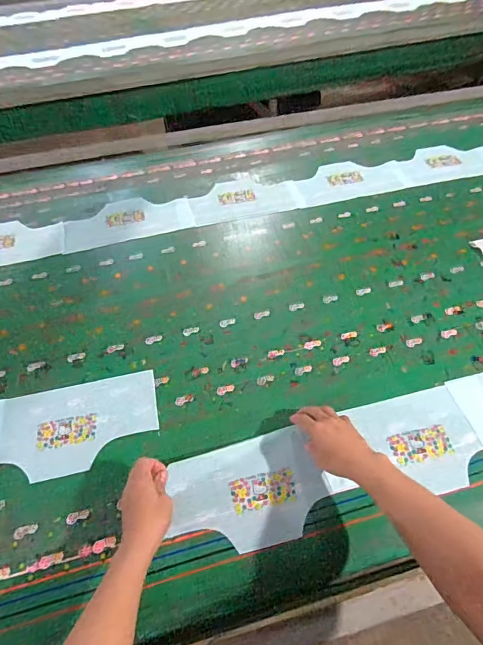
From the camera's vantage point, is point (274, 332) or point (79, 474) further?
point (274, 332)

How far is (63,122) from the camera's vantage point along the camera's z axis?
5.360ft

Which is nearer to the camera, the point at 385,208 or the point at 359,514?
the point at 359,514

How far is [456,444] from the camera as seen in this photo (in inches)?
25.39

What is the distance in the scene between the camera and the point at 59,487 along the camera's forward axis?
0.648 metres

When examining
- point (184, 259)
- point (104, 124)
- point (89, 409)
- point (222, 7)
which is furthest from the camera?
point (222, 7)

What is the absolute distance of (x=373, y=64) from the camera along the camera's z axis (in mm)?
1875

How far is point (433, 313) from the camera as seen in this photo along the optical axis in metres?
0.816

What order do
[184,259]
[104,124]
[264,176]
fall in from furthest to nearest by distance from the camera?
1. [104,124]
2. [264,176]
3. [184,259]

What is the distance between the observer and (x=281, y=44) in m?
1.709

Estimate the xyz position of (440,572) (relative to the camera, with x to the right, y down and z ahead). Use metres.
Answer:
(0.210, 0.264, 0.413)

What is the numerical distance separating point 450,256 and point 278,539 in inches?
28.10

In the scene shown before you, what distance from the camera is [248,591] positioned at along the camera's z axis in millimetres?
556

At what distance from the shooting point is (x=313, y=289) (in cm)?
87.8

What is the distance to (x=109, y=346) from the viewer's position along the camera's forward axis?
813 millimetres

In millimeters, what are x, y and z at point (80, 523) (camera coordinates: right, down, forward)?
(-246, 307, 613)

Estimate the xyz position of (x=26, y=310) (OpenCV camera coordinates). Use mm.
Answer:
(-456, -25, 867)

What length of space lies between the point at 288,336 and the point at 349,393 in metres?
0.165

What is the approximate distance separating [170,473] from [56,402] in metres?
0.265

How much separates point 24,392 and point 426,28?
6.951ft

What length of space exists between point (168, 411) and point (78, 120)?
1.437 meters

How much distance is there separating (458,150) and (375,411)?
0.896 meters

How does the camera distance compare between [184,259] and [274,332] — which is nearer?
[274,332]
